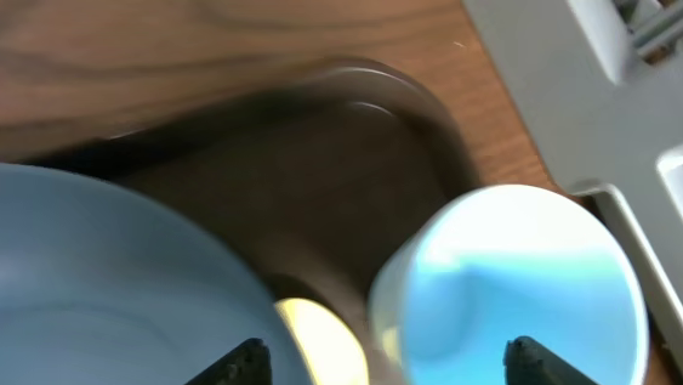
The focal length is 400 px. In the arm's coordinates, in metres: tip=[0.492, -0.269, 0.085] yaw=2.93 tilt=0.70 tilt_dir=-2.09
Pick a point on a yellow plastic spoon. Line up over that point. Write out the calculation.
Yellow plastic spoon: at (329, 345)
Going straight down, the gripper lands at: (335, 331)
Gap right in the picture ≈ -0.003 m
Gap up in the picture ≈ -0.006 m
Picture right, in the arm's axes = (cos(yaw), sin(yaw)) = (cos(2.93), sin(2.93)) = (-0.978, 0.210)
Picture up, in the arm's axes = (-sin(yaw), cos(yaw)) = (-0.210, -0.978)
Move = gap right × picture right + gap up × picture up = -0.003 × (-0.978, 0.210) + (-0.006) × (-0.210, -0.978) = (0.004, 0.005) m
Target = tip + move = (0.492, -0.269) + (0.004, 0.005) = (0.496, -0.264) m
Distance to move = √(0.004² + 0.005²) = 0.006 m
Lined up before the move (within 0.02 m)? 0.006 < 0.02, so yes
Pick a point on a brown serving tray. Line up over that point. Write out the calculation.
Brown serving tray: at (311, 168)
Going straight down, the gripper lands at: (335, 331)
Gap right in the picture ≈ -0.014 m
Gap up in the picture ≈ 0.076 m
Picture right, in the arm's axes = (cos(yaw), sin(yaw)) = (cos(2.93), sin(2.93)) = (-0.978, 0.210)
Picture up, in the arm's axes = (-sin(yaw), cos(yaw)) = (-0.210, -0.978)
Move = gap right × picture right + gap up × picture up = -0.014 × (-0.978, 0.210) + 0.076 × (-0.210, -0.978) = (-0.002, -0.077) m
Target = tip + move = (0.492, -0.269) + (-0.002, -0.077) = (0.490, -0.346) m
Distance to move = √((-0.002)² + (-0.077)²) = 0.077 m
Lined up before the move (within 0.02 m)? 0.077 ≥ 0.02, so no
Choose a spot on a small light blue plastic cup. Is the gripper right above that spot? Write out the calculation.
Small light blue plastic cup: at (561, 293)
Going straight down, the gripper lands at: (335, 331)
Gap right in the picture ≈ 0.064 m
Gap up in the picture ≈ 0.017 m
Picture right, in the arm's axes = (cos(yaw), sin(yaw)) = (cos(2.93), sin(2.93)) = (-0.978, 0.210)
Picture up, in the arm's axes = (-sin(yaw), cos(yaw)) = (-0.210, -0.978)
Move = gap right × picture right + gap up × picture up = 0.064 × (-0.978, 0.210) + 0.017 × (-0.210, -0.978) = (-0.066, -0.003) m
Target = tip + move = (0.492, -0.269) + (-0.066, -0.003) = (0.426, -0.272) m
Distance to move = √((-0.066)² + (-0.003)²) = 0.066 m
Lined up (within 0.02 m)? 0.066 ≥ 0.02, so no
